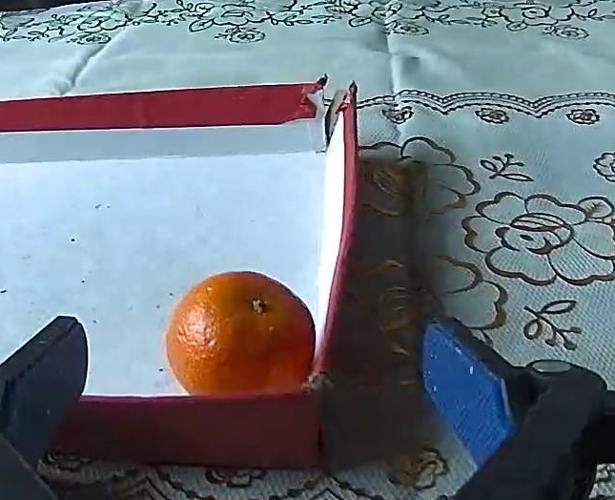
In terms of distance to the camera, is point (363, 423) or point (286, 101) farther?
point (286, 101)

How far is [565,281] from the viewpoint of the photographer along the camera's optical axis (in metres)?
0.26

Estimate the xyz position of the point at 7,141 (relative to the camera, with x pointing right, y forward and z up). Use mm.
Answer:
(-157, 348, 54)

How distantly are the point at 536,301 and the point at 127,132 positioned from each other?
21.1 cm

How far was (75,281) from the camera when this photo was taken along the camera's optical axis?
27.5cm

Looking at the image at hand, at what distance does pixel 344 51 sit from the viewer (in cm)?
46.3

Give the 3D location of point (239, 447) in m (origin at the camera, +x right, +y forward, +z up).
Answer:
(-0.018, 0.195, -0.056)

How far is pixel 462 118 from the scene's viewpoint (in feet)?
1.22

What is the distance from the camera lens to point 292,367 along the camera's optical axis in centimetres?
20.3

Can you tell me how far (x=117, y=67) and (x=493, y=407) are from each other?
0.42 meters

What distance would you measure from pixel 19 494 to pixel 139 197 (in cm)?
26.5

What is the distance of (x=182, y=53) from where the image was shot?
18.65 inches

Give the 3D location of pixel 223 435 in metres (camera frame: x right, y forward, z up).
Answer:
(-0.022, 0.192, -0.051)

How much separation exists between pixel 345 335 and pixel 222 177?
0.391ft

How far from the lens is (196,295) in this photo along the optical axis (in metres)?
0.21

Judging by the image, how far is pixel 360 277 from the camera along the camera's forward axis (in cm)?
27.1

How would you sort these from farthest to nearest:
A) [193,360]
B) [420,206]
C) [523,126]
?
[523,126], [420,206], [193,360]

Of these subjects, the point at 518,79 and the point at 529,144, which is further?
the point at 518,79

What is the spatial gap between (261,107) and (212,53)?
15.7 centimetres

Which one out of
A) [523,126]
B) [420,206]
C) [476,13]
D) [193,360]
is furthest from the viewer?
[476,13]

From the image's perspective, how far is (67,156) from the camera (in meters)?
0.35

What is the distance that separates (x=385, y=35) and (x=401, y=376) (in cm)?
32.3
